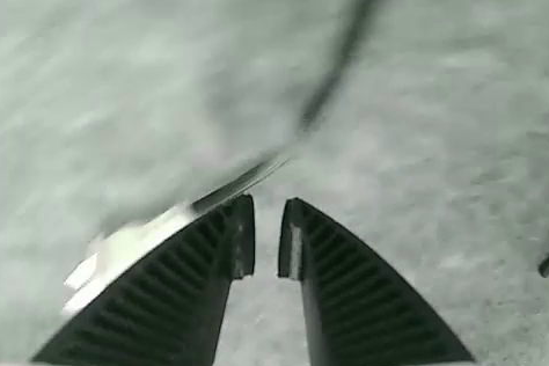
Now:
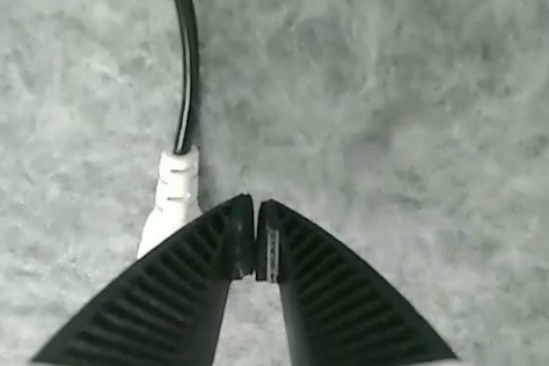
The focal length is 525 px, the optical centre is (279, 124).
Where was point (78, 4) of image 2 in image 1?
out of view
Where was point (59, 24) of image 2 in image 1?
out of view
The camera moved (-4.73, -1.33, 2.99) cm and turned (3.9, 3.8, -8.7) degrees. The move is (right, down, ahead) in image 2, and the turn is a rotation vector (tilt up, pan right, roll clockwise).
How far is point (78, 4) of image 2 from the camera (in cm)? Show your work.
Same point in image 1: out of view, so can't triangulate
Estimated depth ≈ 11.8 cm
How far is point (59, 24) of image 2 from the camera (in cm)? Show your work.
Same point in image 1: out of view, so can't triangulate
Estimated depth ≈ 12.1 cm
